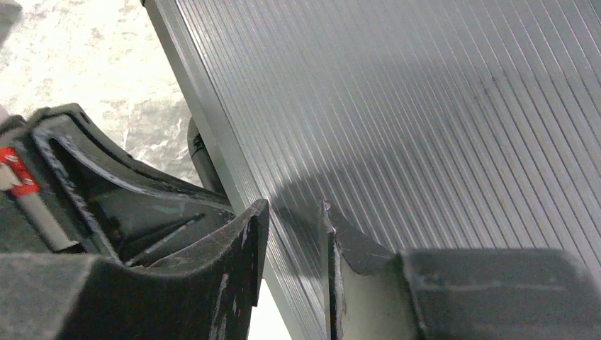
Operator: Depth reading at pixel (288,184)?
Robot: 15.7 cm.
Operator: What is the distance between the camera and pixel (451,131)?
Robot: 14.0 cm.
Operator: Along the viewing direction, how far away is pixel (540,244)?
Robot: 13.4 cm.
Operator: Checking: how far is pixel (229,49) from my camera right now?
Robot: 15.9 cm.
